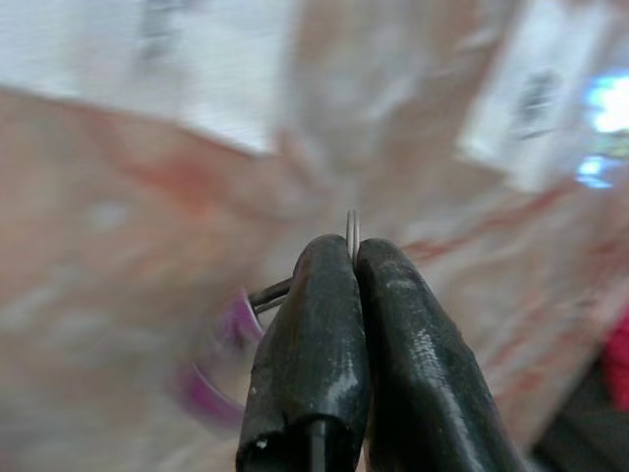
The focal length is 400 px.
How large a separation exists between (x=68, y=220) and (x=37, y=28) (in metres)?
0.055

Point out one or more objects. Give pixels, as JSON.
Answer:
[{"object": "thin metal key ring", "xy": [352, 223]}]

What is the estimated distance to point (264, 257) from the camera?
17.2cm

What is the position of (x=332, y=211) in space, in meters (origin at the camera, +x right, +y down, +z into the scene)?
(0.009, -0.009, 0.182)

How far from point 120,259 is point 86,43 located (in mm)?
69

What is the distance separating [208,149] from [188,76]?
0.025m

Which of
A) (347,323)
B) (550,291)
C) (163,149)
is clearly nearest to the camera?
(347,323)

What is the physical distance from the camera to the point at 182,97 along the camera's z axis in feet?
0.409

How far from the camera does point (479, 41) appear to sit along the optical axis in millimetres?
179

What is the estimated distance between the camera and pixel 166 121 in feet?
0.413

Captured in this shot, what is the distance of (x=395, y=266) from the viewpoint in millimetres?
76

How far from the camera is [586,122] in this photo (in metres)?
0.258

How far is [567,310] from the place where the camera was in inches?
17.08

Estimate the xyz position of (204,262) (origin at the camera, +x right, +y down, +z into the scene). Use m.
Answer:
(-0.043, 0.012, 0.158)

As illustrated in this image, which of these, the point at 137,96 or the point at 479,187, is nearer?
the point at 137,96

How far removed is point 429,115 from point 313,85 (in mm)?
68

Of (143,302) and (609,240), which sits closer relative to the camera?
(143,302)

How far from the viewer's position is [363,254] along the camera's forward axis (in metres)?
0.086
